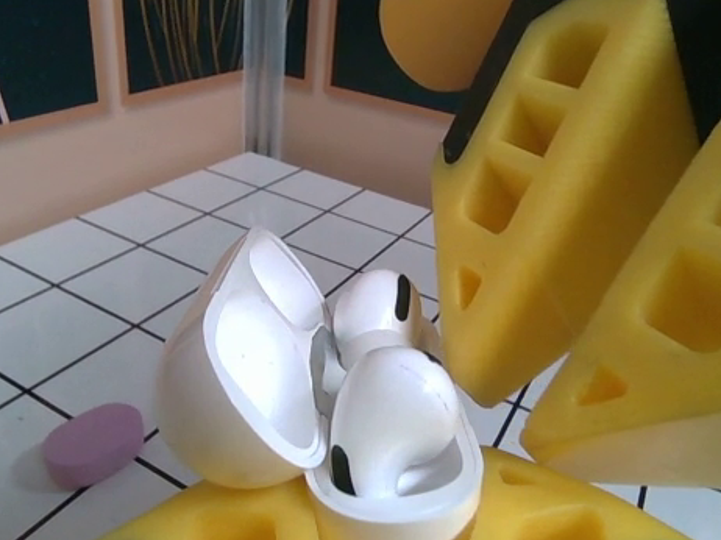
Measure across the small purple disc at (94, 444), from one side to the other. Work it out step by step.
Real size ≈ 4.3 cm
Opposite edges: (80, 416), (111, 475)
Apparent size = √((111 − 80)² + (475 − 416)²) = 67 px
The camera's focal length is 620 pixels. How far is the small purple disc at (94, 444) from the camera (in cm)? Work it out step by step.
Distance = focal length × real size ÷ apparent size = 620 × 4.3 ÷ 67 = 39.8 cm
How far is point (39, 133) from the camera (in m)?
0.614
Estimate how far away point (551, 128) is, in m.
0.094
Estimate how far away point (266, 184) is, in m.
0.799
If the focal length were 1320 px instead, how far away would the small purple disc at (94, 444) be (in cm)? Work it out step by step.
Distance = focal length × real size ÷ apparent size = 1320 × 4.3 ÷ 67 = 84.7 cm
